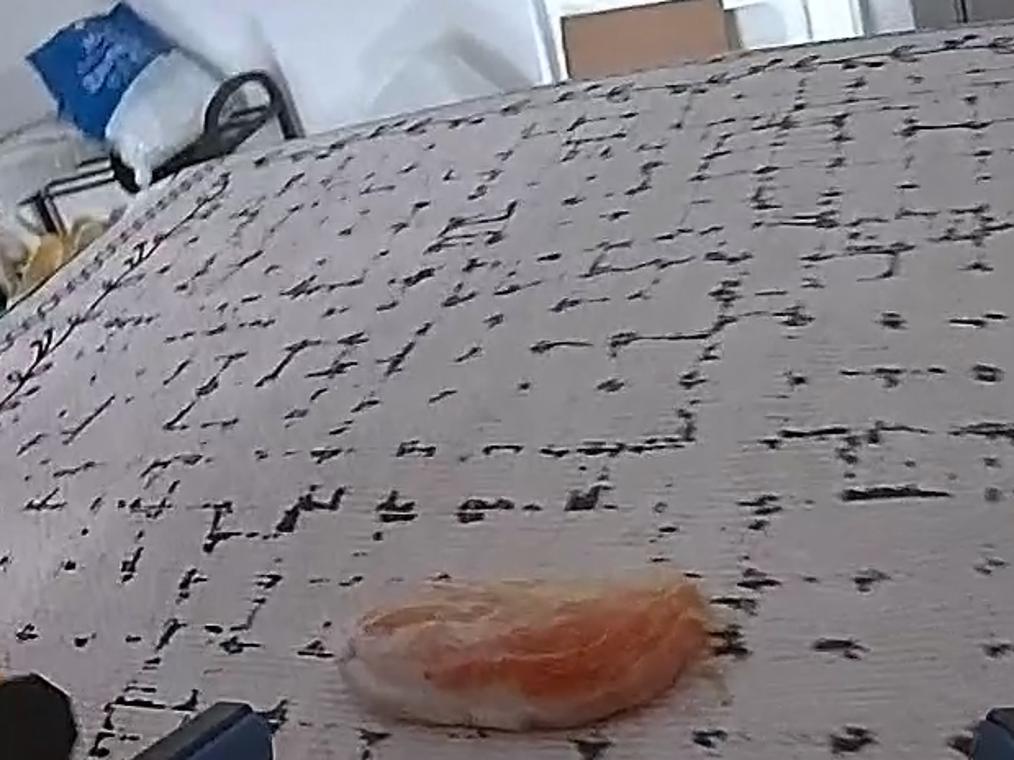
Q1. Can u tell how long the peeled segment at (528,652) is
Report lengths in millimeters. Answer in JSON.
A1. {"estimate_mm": 66}

